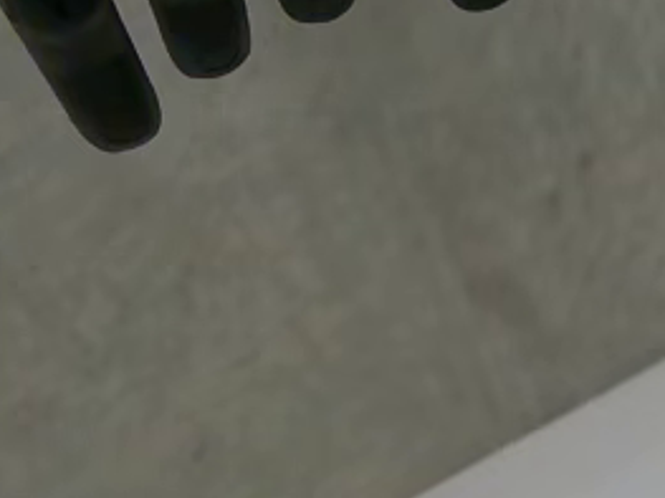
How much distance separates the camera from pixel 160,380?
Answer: About 68.7 centimetres
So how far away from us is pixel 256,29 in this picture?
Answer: About 70.9 centimetres
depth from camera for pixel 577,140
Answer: About 74.9 centimetres
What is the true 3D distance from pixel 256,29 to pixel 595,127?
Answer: About 25.6 centimetres
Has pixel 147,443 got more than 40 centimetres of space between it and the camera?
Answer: Yes
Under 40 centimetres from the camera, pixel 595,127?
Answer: No
